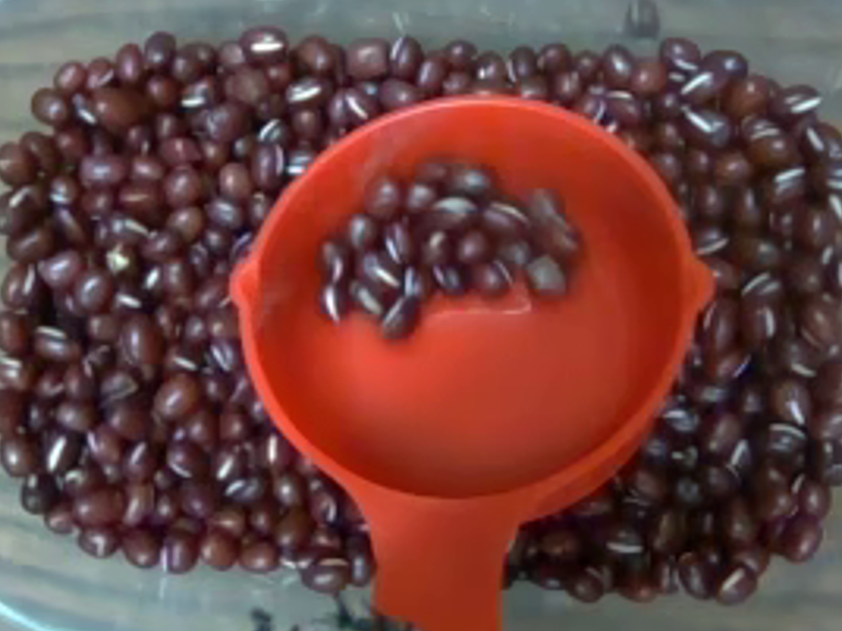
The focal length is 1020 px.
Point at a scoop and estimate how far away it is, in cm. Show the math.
Position in the image: (472, 422)
Edges: (237, 300), (615, 470)
Size in pixels = sqrt((615 - 237)^2 + (470 - 300)^2) = 414 px
Physical size ≈ 5.9 cm
Depth = focal length * physical size / size in pixels = 1020 * 5.9 / 414 = 14.5 cm
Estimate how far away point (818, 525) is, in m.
0.153
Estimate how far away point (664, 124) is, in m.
0.164
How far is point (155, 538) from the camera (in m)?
0.169
